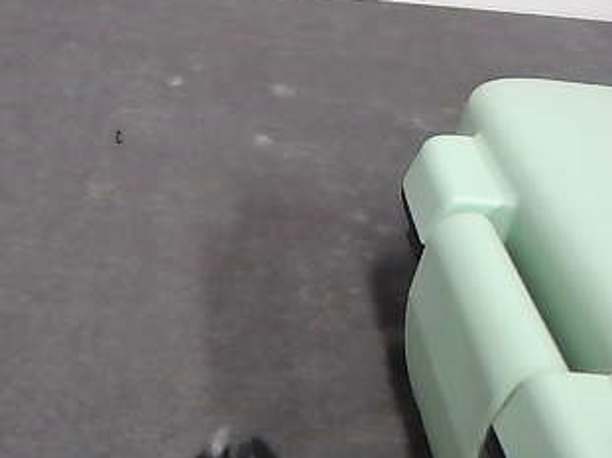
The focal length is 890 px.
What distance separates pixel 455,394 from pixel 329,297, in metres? 0.112 metres
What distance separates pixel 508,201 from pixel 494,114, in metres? 0.049 metres
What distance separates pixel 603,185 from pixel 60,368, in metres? 0.184 metres
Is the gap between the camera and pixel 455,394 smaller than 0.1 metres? No
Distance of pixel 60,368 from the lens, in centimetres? 29.8 centimetres
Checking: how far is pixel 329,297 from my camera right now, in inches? 14.1 inches
